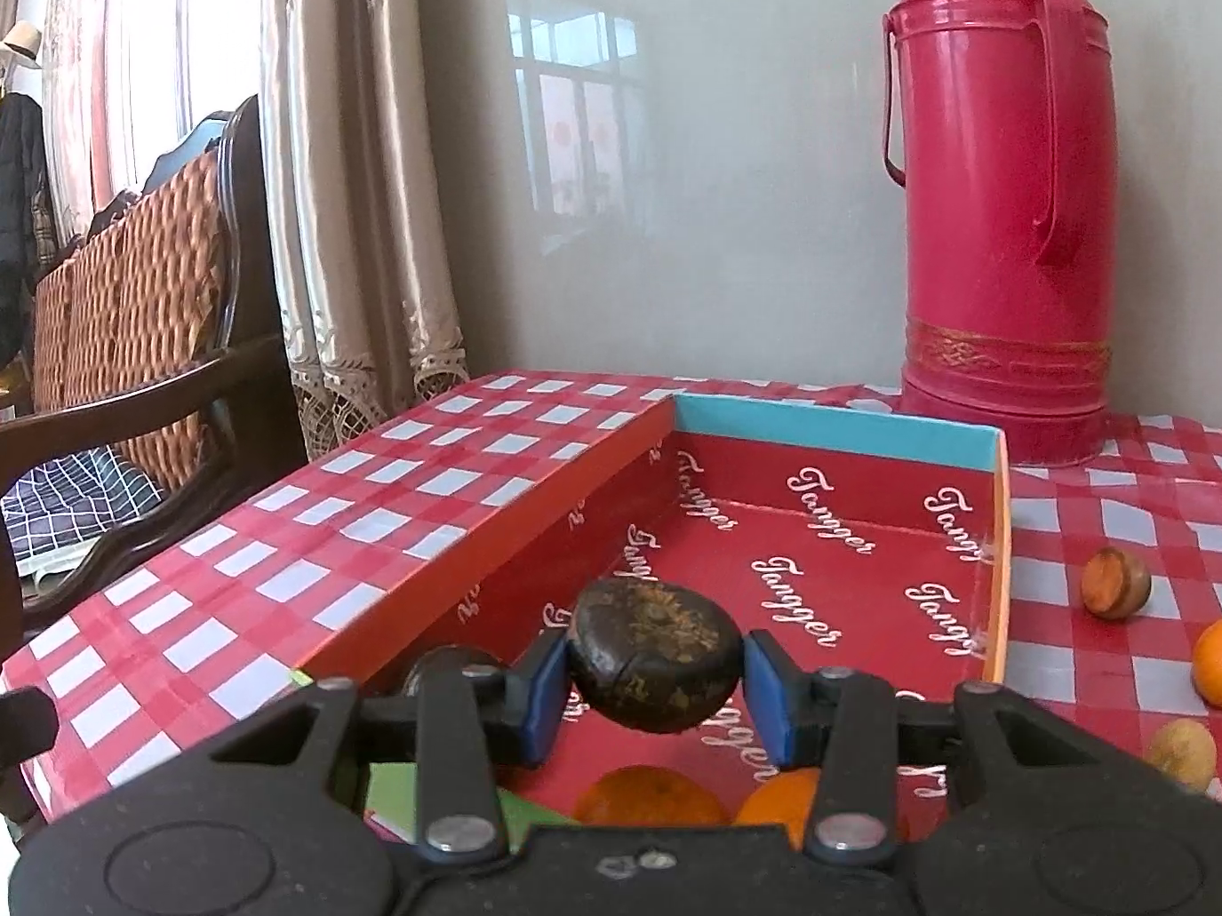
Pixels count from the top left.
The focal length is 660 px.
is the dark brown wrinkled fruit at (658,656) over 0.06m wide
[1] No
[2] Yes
[1]
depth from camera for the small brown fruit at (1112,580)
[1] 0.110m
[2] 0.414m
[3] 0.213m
[3]
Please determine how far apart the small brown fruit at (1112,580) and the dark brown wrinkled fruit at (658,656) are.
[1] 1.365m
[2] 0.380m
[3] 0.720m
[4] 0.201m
[4]
